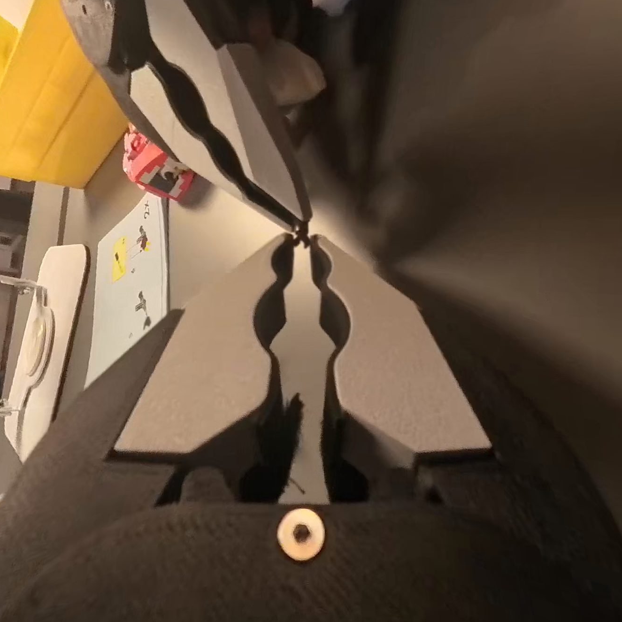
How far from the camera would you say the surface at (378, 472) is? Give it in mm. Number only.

74

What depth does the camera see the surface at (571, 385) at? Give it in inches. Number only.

4.3

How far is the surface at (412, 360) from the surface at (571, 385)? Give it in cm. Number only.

5.7

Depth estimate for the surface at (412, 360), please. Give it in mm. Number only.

84

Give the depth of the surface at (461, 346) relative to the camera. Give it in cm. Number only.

8.7

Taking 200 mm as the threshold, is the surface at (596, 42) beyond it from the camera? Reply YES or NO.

NO.

